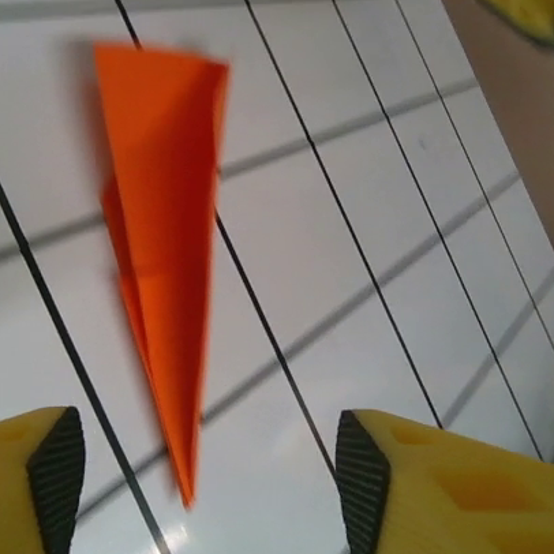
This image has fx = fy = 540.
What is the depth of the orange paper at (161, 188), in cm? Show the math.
Real size ~ 17.5 cm
Endpoints: (161, 51), (161, 426)
Size in pixels = 426 - 51 = 375 px
Distance = focal length * real size / size in pixels = 540 * 17.5 / 375 = 25.2 cm
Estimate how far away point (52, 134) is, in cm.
23.4
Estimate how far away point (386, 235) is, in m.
0.36
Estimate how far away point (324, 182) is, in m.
0.34
